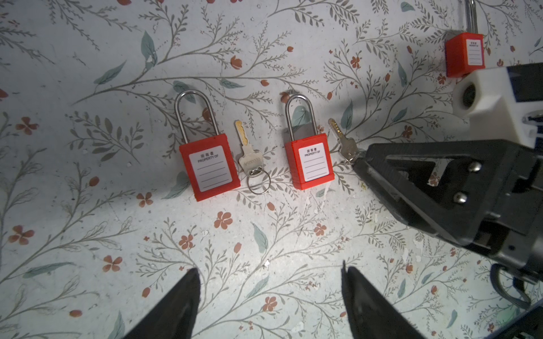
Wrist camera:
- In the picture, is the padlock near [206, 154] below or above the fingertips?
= above
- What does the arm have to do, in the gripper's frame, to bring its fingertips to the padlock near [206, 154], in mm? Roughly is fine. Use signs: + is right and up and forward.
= (-52, 28, 85)
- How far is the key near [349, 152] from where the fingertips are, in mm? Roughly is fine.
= 166
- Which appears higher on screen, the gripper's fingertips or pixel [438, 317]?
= the gripper's fingertips
